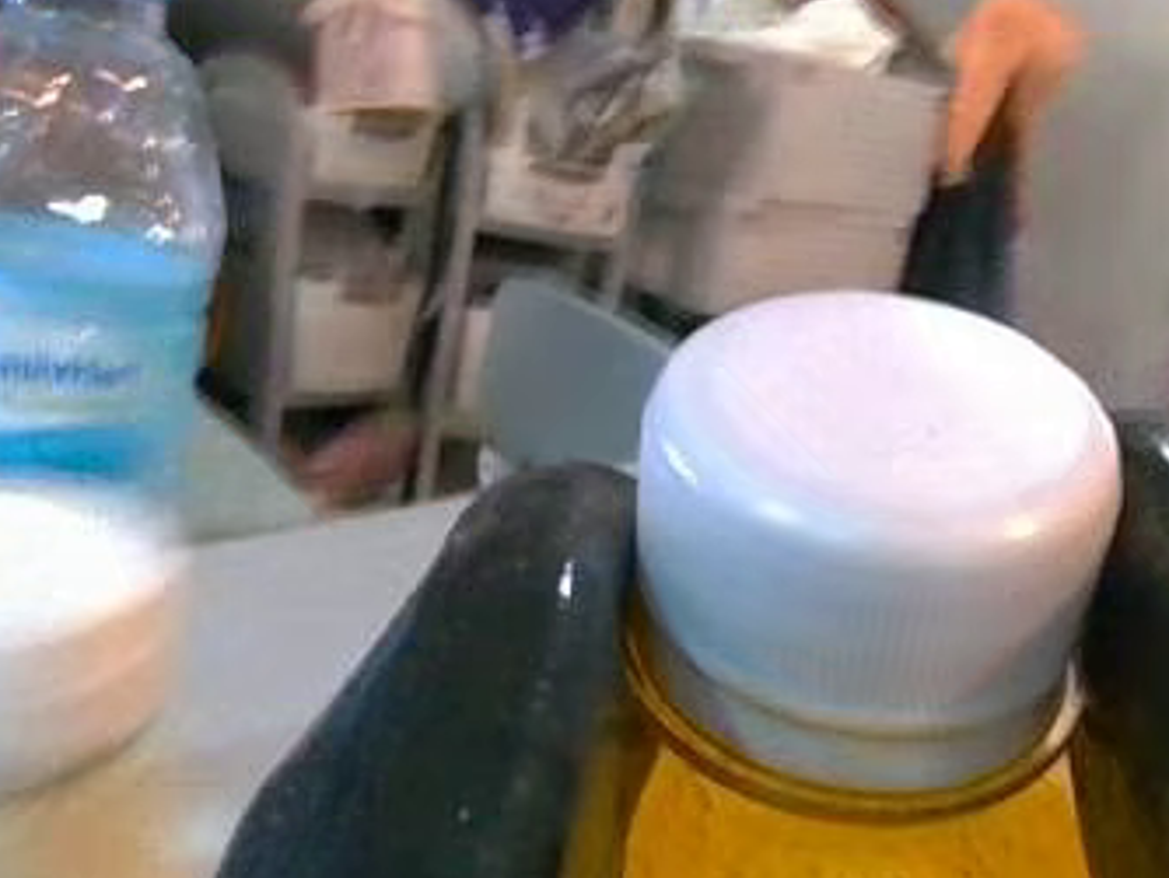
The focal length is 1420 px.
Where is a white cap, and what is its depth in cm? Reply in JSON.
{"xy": [876, 473], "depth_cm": 7.8}
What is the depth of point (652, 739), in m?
0.08
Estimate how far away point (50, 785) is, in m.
0.15
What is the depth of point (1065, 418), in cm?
8.6
